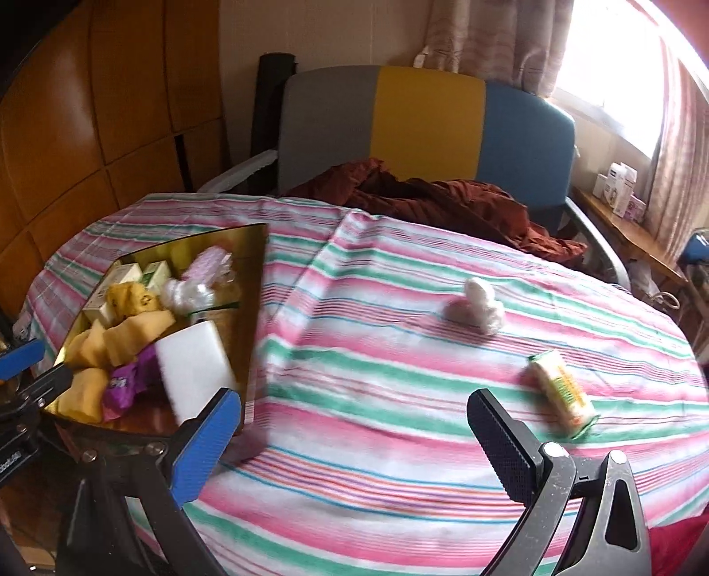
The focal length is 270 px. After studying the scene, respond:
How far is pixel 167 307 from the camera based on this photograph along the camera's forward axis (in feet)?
0.868

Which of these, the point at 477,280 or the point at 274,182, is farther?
the point at 274,182

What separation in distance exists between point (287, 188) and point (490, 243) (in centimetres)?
87.3

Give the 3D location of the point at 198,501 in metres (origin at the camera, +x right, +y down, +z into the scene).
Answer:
(-0.122, 0.151, 0.149)

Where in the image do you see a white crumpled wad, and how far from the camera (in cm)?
(483, 306), 28.1 cm

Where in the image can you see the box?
(257, 284)

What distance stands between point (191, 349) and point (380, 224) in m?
0.358

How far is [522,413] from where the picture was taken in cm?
21.5

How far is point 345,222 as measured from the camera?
440 mm

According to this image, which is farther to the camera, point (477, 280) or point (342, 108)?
point (342, 108)

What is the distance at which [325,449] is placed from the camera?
192 mm

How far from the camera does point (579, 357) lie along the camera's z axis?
0.263 meters

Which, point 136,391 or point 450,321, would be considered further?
point 450,321

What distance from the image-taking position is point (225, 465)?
0.175 meters

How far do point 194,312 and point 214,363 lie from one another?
10.9cm

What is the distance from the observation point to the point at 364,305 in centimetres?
30.8

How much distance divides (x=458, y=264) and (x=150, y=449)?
40.2 cm

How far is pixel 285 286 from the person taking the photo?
1.073ft

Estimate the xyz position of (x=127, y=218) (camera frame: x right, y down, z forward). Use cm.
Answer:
(-63.5, -25.6, 53.5)
